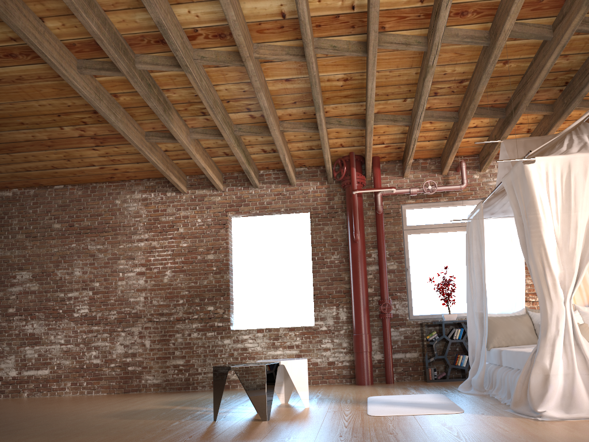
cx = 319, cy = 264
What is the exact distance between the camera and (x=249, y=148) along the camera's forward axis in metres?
7.25

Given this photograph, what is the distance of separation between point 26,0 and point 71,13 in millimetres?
336

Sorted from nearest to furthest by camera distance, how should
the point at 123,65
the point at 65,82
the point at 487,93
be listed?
1. the point at 123,65
2. the point at 65,82
3. the point at 487,93

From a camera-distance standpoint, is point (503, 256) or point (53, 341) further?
point (53, 341)

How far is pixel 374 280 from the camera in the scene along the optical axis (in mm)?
7693

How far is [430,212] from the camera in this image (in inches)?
310

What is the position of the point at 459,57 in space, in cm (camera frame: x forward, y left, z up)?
(528, -144, 215)

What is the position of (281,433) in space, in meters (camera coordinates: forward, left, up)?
(3.84, 0.28, -1.27)

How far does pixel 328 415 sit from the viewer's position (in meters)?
4.57

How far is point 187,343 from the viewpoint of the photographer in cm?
778

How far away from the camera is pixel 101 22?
4.31 metres

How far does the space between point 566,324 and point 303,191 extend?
190 inches

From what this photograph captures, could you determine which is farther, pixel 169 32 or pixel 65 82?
pixel 65 82

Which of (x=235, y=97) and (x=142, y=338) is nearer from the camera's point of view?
(x=235, y=97)

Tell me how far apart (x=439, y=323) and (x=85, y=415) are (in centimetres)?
465

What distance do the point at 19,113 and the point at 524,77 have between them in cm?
584

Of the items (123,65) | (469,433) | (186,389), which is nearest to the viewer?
(469,433)

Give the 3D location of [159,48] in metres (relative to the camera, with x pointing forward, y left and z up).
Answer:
(4.91, 1.56, 2.09)

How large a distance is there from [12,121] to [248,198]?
10.8 feet

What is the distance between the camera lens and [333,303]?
7698mm

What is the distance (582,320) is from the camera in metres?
5.95

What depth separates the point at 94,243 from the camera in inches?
320

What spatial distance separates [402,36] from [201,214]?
173 inches
